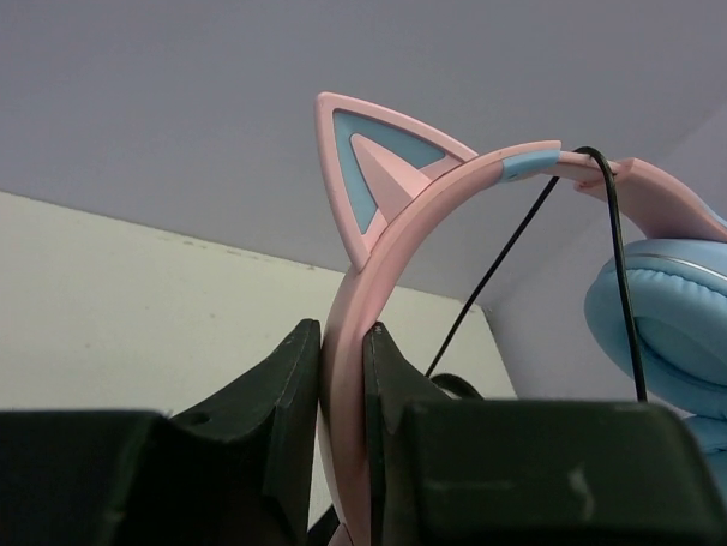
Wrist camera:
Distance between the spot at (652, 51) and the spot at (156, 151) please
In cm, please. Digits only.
74.5
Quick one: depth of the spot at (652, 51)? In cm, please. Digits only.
69.2
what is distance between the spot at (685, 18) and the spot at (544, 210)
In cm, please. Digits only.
36.7
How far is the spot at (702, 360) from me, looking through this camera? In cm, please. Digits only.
17.4
